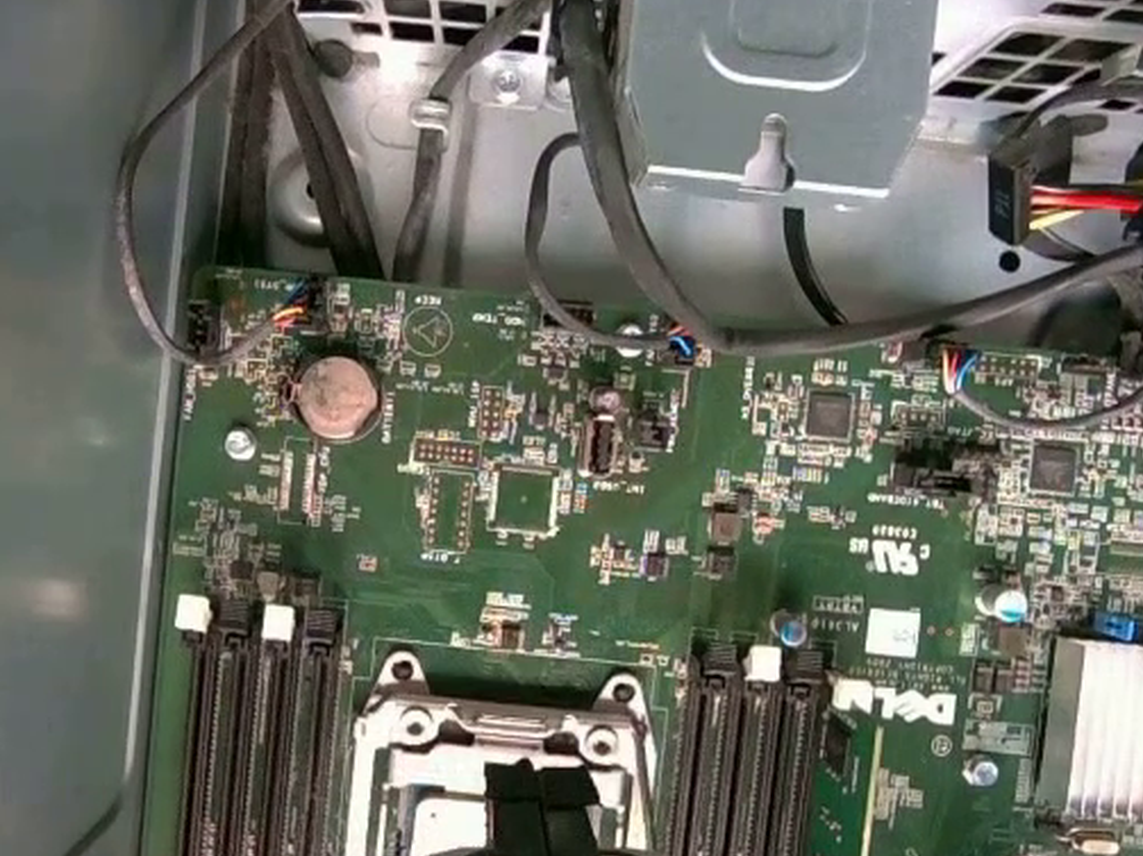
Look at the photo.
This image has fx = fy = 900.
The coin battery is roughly 20 mm across.
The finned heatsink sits 215 mm from the camera.
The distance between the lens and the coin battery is 220 mm.
